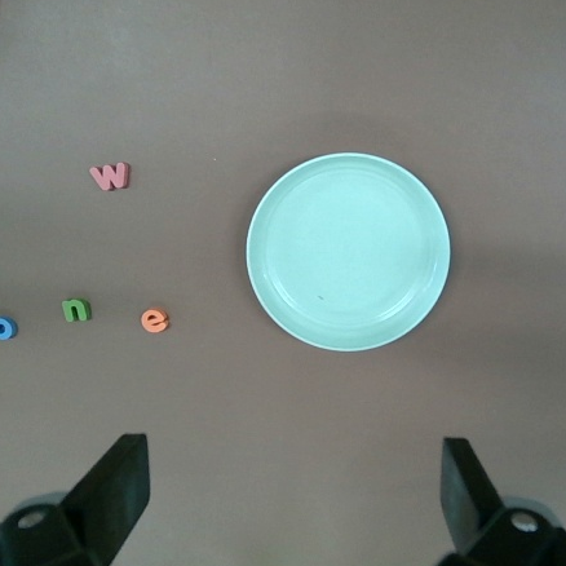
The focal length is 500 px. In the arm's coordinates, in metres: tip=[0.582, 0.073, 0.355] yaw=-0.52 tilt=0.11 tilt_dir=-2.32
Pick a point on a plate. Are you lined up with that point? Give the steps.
Plate: at (348, 242)
Going straight down, the gripper lands at: (326, 248)
Offset right in the picture ≈ 0.022 m
Offset up in the picture ≈ 0.007 m
Picture right, in the arm's axes = (cos(yaw), sin(yaw)) = (cos(-0.52), sin(-0.52)) = (0.868, -0.497)
Picture up, in the arm's axes = (-sin(yaw), cos(yaw)) = (0.497, 0.868)
Move = offset right × picture right + offset up × picture up = 0.022 × (0.868, -0.497) + 0.007 × (0.497, 0.868) = (0.023, -0.005) m
New position = tip + move = (0.582, 0.073) + (0.023, -0.005) = (0.605, 0.068) m
Length of the move = √(0.023² + (-0.005)²) = 0.024 m
Lined up (within 0.02 m)? 0.024 ≥ 0.02, so no
